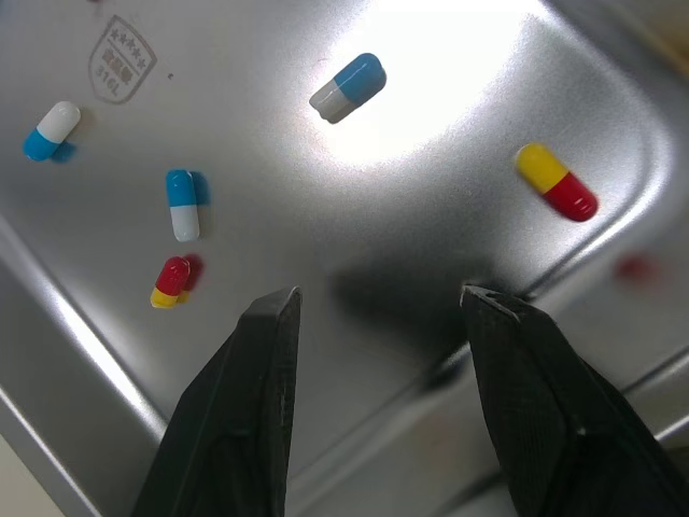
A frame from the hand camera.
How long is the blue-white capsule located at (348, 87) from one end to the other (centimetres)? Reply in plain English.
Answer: Probably 1.9 cm.
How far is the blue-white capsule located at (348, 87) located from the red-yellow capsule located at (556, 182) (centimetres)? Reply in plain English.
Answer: Somewhere around 5.2 cm.
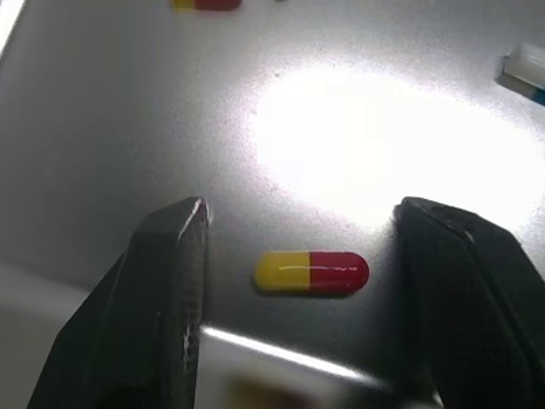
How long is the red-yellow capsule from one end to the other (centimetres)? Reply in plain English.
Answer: Probably 2.1 cm.
